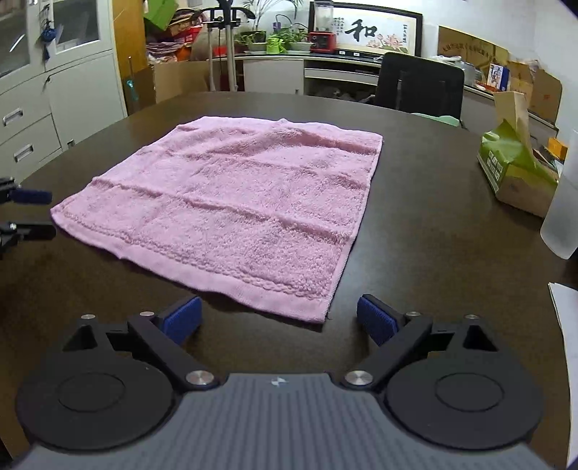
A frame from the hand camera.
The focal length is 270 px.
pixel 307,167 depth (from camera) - 0.278 metres.
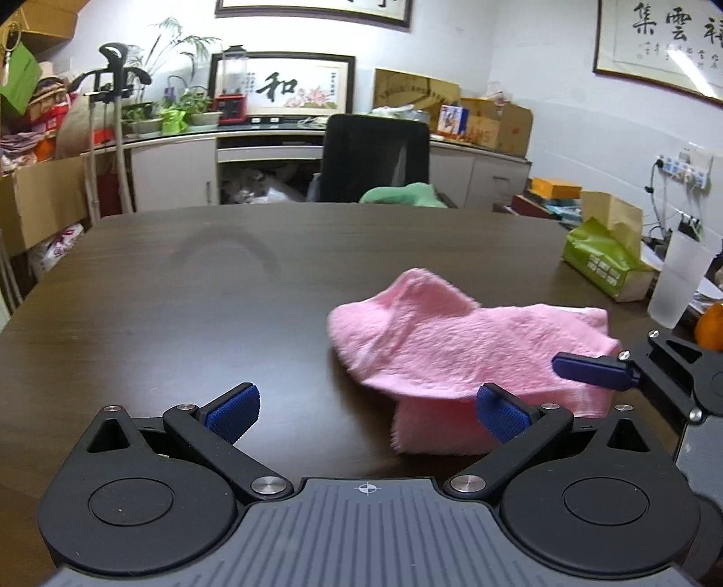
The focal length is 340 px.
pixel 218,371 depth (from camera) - 0.221 metres.
